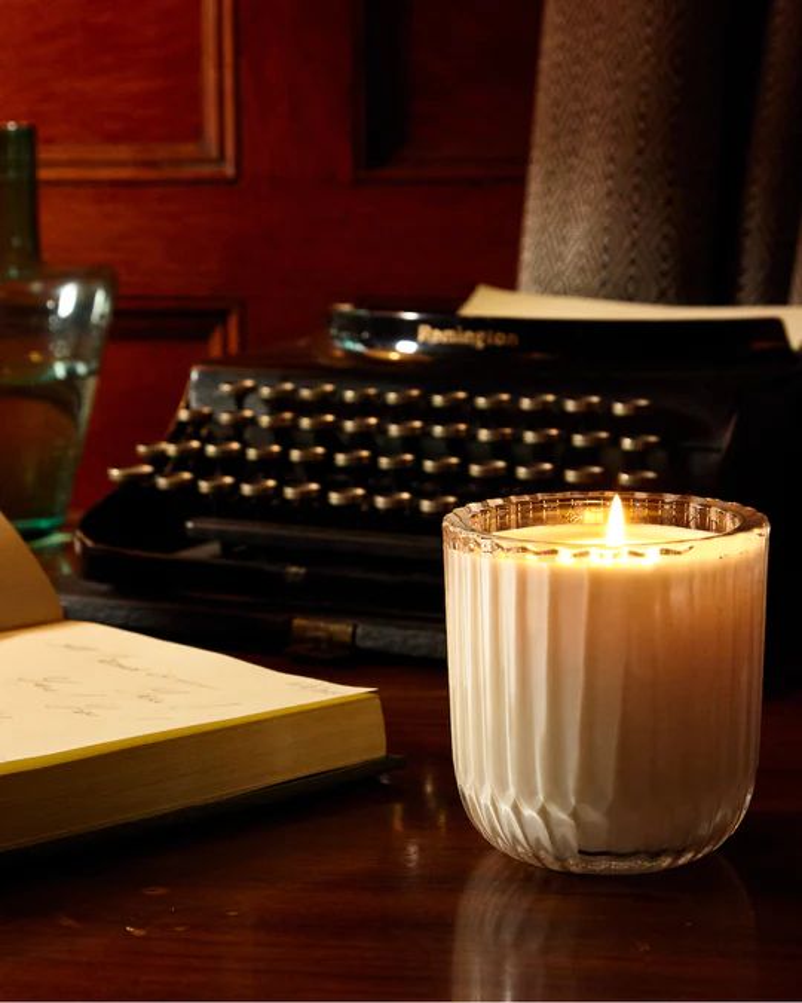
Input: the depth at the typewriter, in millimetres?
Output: 1007 mm
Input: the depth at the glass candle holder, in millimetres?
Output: 718 mm
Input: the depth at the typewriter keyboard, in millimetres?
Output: 1026 mm
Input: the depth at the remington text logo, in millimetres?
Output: 1059 mm
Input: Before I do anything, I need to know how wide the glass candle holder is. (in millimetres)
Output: 89 mm
